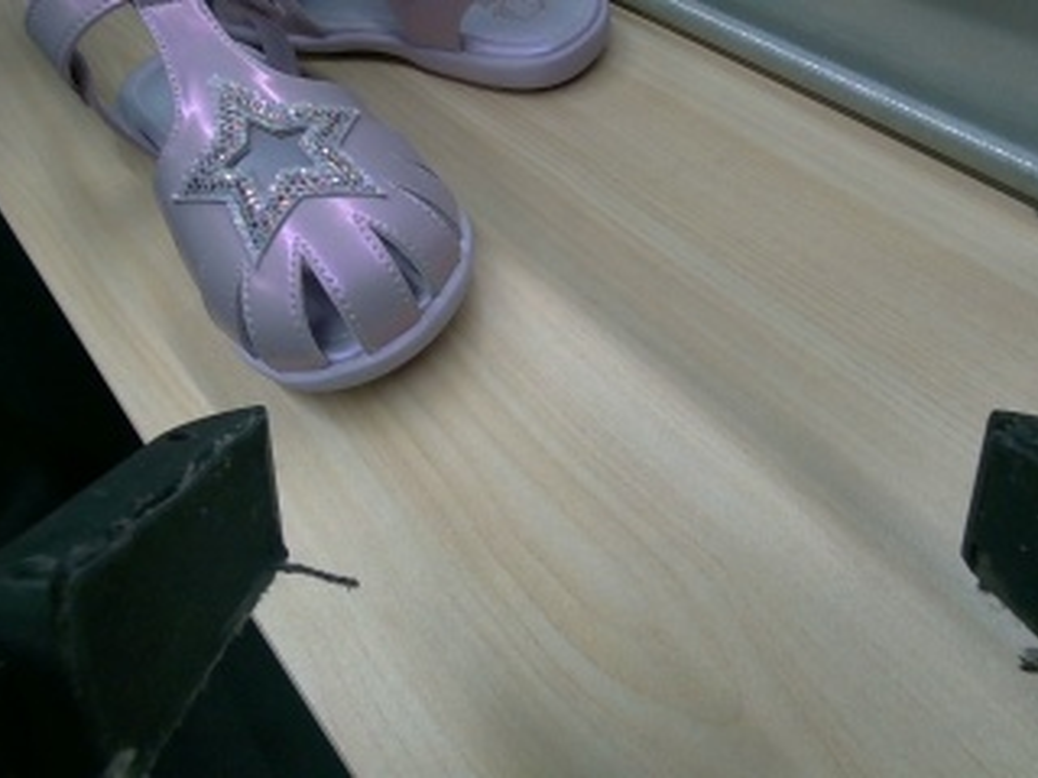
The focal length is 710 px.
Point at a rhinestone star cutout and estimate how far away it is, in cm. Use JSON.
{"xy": [222, 179], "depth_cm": 15.7}
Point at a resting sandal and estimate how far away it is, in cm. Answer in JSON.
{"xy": [514, 43], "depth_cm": 23.1}
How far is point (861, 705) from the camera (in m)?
0.131
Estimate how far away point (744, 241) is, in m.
0.194
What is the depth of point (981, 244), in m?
0.185
